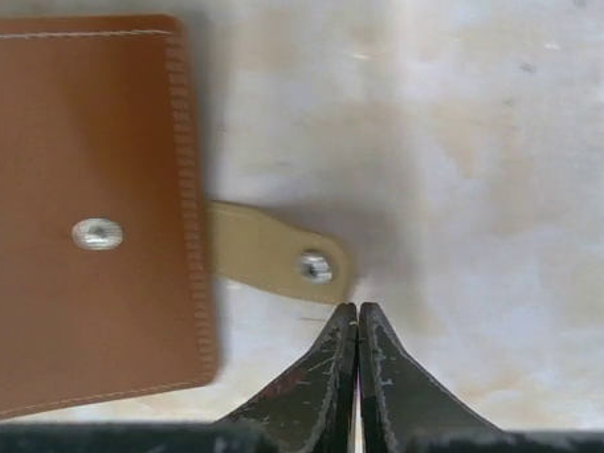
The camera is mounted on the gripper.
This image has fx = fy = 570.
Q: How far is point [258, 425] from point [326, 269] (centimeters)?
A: 8.6
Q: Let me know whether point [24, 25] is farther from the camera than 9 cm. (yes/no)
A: yes
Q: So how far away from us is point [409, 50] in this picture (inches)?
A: 5.4
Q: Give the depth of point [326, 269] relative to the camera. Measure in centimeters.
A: 15.8
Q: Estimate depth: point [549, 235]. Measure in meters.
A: 0.142
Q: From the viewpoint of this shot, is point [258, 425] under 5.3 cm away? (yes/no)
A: no
